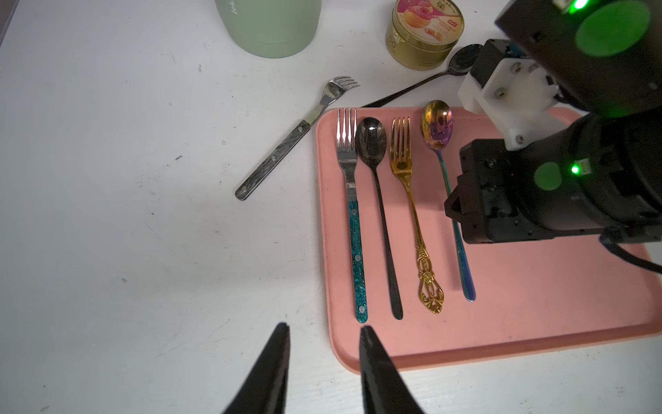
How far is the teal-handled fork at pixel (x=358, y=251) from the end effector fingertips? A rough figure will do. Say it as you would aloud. fifteen centimetres
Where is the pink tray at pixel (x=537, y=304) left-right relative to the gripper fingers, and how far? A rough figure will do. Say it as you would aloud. twenty-three centimetres right
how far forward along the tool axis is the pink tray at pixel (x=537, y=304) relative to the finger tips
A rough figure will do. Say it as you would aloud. eleven centimetres
